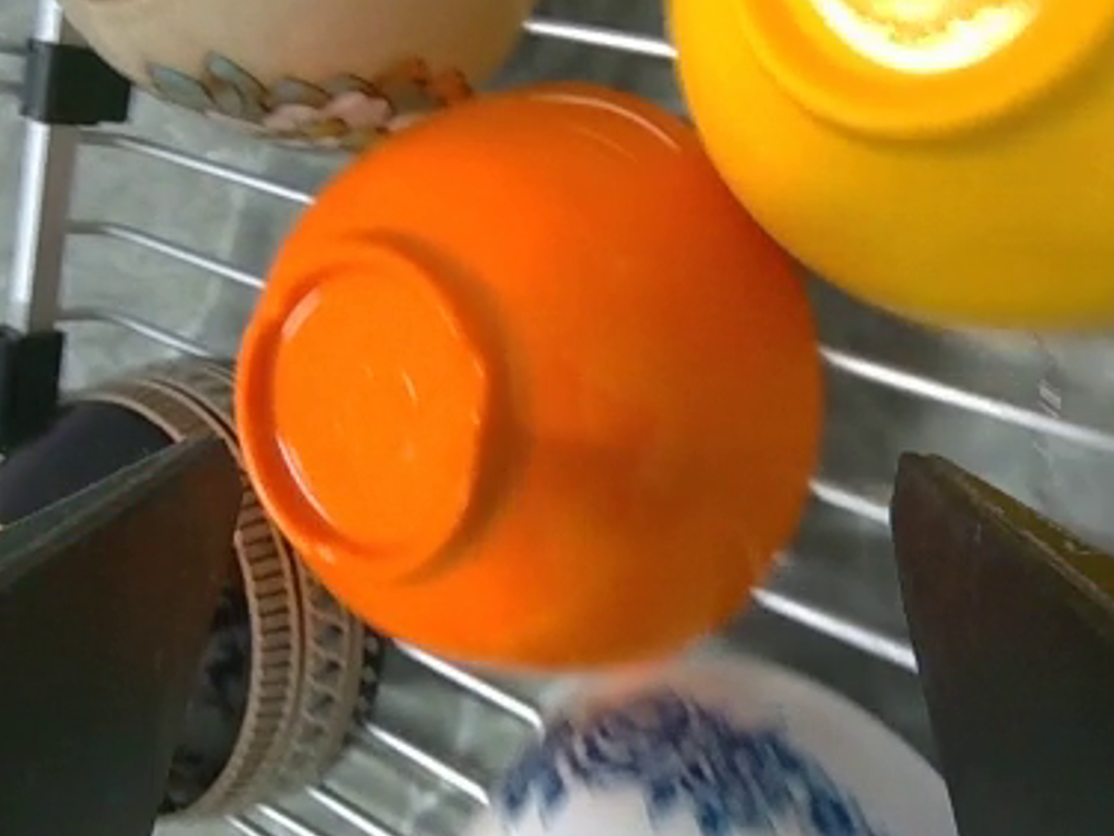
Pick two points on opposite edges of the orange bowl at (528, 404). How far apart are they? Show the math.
Actual size ≈ 10.3 cm
Opposite edges: (357, 167), (715, 624)
Size in the image = sqrt((715 - 357)^2 + (624 - 167)^2) = 581 px
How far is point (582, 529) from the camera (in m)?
0.18
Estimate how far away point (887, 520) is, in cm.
24.8
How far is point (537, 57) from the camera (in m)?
0.28
